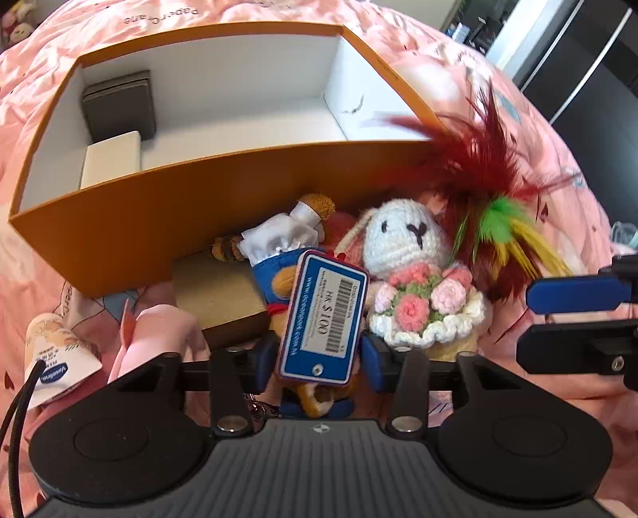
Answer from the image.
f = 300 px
| the feather toy at (479, 187) compared to the brown flat box at (215, 295), nearer | feather toy |
| farther from viewpoint the orange box at (132, 223) vs the white box at (112, 159) | white box |
| closer to camera (the crocheted white rabbit at (403, 239) vs the dark grey case at (120, 102)) | crocheted white rabbit |
| real length of the blue price tag at (323, 319) (centimeters) | 6 |
| the blue price tag at (323, 319) range from camera (centimeters) | 14 |
